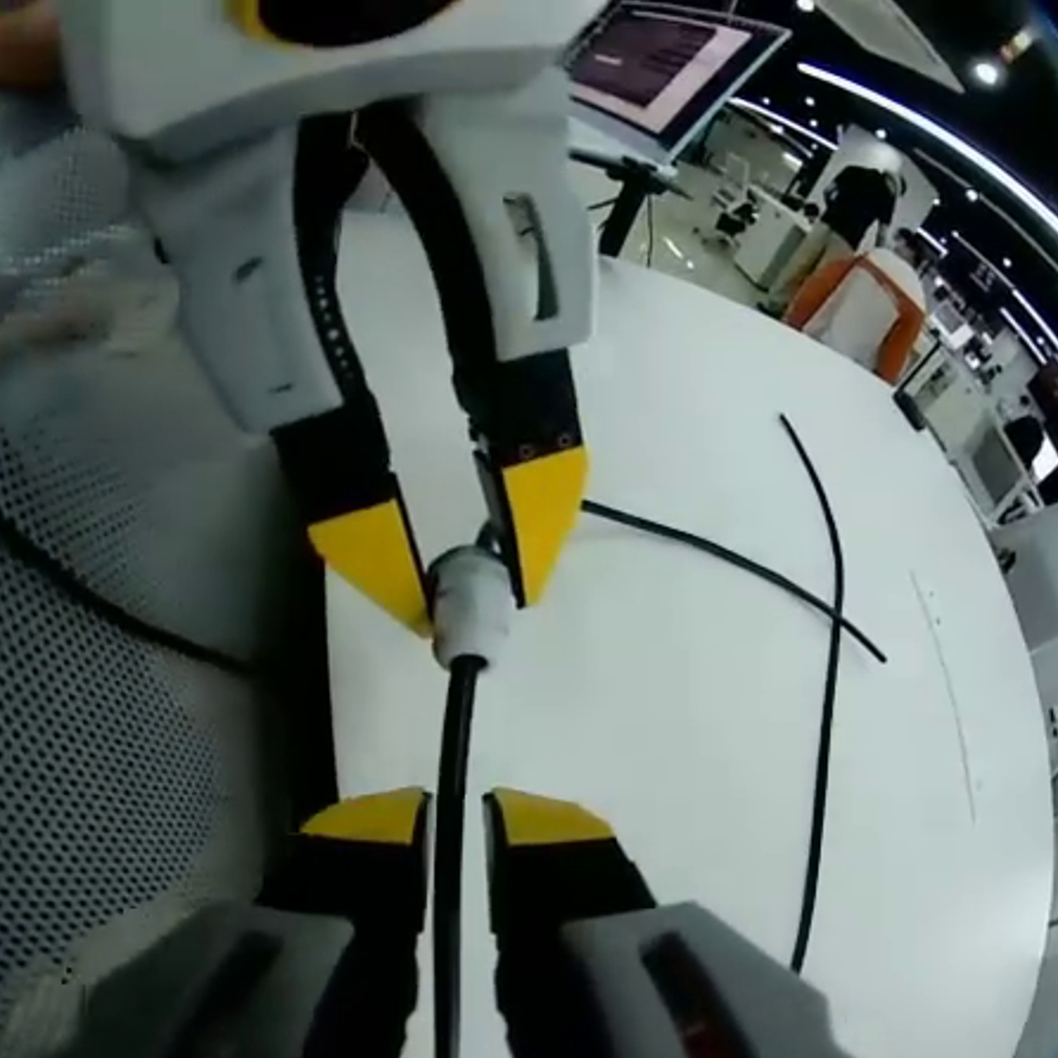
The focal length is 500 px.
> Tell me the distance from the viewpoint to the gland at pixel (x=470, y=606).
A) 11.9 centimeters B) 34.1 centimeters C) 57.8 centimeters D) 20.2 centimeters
A
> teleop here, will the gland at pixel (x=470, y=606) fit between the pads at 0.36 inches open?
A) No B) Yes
A
